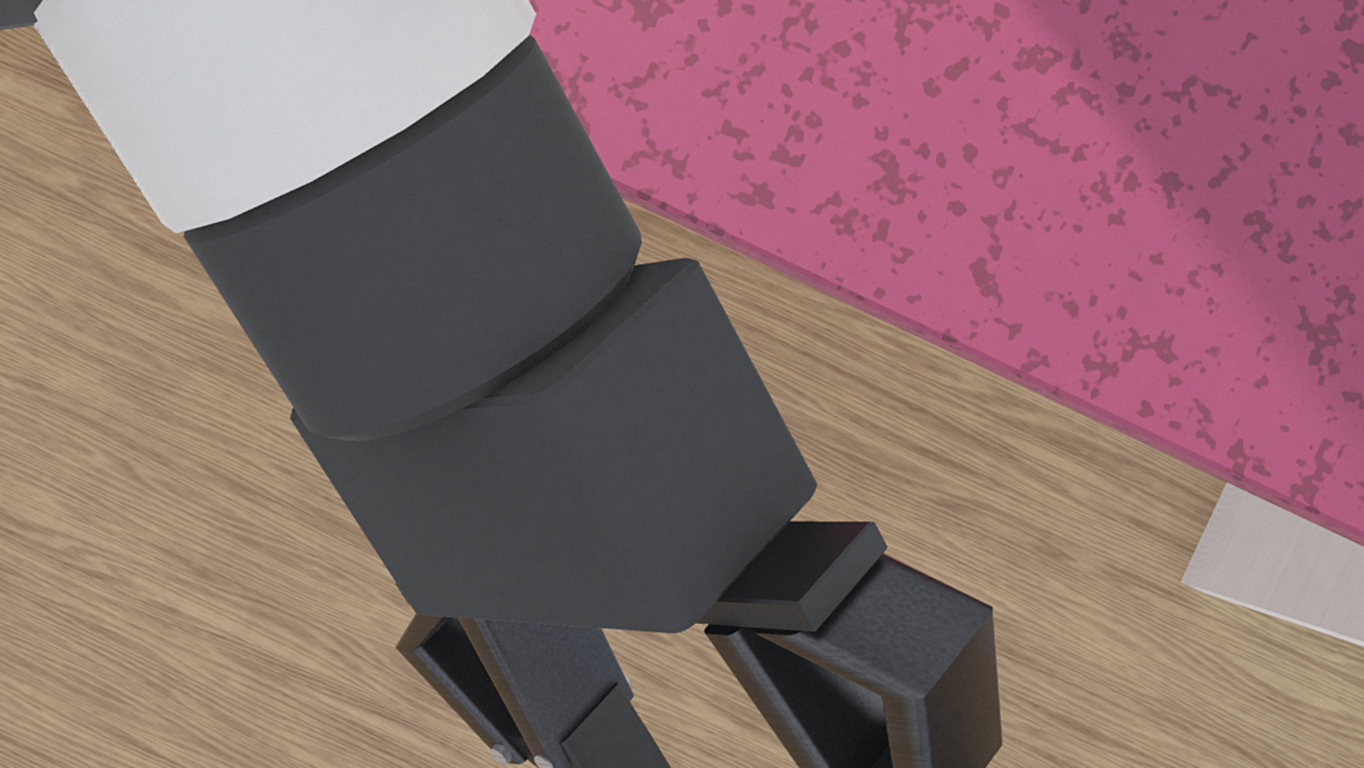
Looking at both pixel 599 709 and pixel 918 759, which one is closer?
pixel 918 759

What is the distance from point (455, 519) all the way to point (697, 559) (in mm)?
46

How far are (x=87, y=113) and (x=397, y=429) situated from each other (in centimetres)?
127.2

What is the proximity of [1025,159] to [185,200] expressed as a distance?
394 millimetres

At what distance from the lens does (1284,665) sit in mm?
1472

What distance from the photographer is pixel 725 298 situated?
1.477 m

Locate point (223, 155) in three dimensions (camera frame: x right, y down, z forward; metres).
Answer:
(-0.067, -0.033, 0.277)

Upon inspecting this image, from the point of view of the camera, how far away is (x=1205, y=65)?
0.630 m

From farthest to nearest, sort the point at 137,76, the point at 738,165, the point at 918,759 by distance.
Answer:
the point at 738,165 > the point at 918,759 > the point at 137,76

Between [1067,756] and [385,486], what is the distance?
1223 millimetres

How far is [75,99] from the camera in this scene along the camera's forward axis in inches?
58.27

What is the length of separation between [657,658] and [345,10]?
4.039 ft

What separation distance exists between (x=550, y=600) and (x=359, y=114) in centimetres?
9.0

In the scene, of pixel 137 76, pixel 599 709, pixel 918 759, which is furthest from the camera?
pixel 599 709

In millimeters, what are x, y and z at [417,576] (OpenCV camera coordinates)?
(-48, 35, 344)

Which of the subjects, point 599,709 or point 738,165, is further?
point 738,165

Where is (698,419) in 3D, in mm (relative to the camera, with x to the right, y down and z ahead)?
(3, 6, 302)

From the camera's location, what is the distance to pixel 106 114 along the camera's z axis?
0.284 metres

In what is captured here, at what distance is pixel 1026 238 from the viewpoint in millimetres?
629

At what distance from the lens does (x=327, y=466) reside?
0.340 m

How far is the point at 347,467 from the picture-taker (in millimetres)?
336

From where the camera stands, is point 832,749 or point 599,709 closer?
point 832,749

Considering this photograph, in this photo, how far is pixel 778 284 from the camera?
4.848 ft
